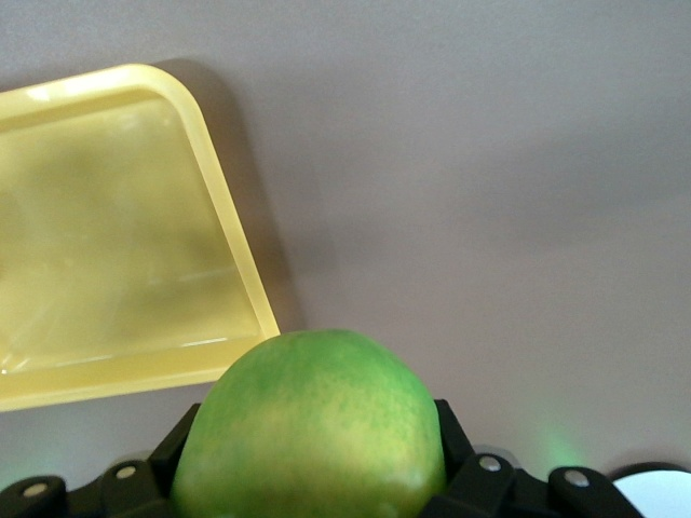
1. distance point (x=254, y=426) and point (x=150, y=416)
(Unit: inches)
approx. 16.6 inches
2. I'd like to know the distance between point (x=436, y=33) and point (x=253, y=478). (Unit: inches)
approx. 10.7 inches
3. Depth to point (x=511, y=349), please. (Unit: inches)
approx. 15.8 inches
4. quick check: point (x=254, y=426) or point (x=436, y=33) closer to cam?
point (x=254, y=426)
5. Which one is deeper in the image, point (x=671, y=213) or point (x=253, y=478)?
point (x=671, y=213)
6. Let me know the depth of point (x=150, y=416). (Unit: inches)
approx. 17.9 inches
